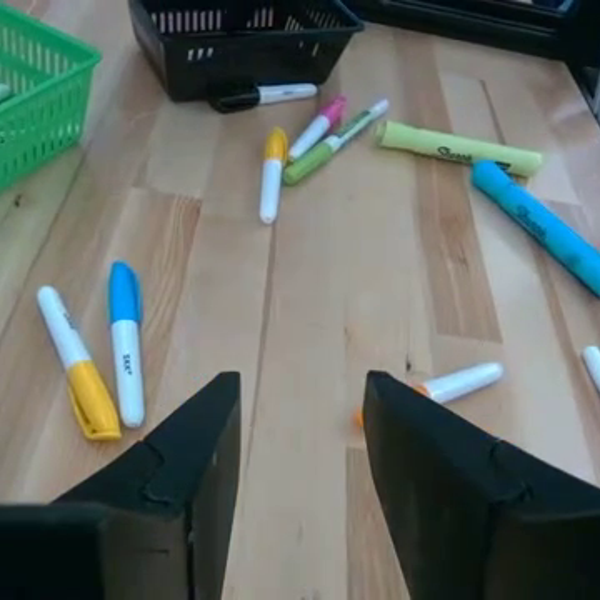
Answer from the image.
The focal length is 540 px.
To separate the blue-capped marker @ (125, 299) from the orange-capped white marker @ (277, 139) by inserting the gripper between them, on which side of the orange-capped white marker @ (277, 139) does it enter in the image, left or right?
A: left B: right
A: left
Which side of the orange-capped white marker @ (277, 139), right or left in the camera view, faces away from the blue-capped marker @ (125, 299)?
A: left B: right
B: right
